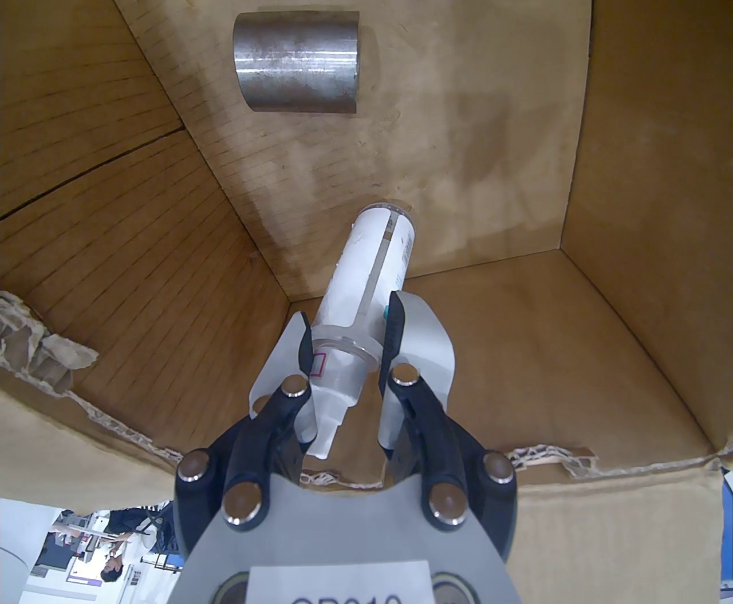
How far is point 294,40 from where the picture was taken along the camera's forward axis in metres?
0.103

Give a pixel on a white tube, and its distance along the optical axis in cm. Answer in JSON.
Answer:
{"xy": [372, 262], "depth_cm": 13.5}

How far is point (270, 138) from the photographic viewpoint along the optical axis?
0.158 metres

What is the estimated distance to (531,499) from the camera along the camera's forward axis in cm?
10.9

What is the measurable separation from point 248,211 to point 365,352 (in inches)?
5.59

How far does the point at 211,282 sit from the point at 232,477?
127 millimetres

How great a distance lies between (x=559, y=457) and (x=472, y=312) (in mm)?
91

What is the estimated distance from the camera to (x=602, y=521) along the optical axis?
0.101m

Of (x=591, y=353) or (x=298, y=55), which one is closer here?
(x=298, y=55)

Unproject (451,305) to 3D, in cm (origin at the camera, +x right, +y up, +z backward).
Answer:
(6.7, 0.2, -18.9)

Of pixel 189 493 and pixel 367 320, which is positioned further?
pixel 367 320

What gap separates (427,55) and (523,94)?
55 mm

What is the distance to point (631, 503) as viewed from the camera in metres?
0.099

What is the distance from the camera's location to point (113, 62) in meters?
0.114

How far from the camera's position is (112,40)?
11.4 cm

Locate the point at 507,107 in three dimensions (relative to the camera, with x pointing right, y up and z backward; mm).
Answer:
(83, 110, -138)

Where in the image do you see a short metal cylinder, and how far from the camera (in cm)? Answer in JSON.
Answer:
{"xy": [298, 63], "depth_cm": 10.7}

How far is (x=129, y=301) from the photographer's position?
116 mm
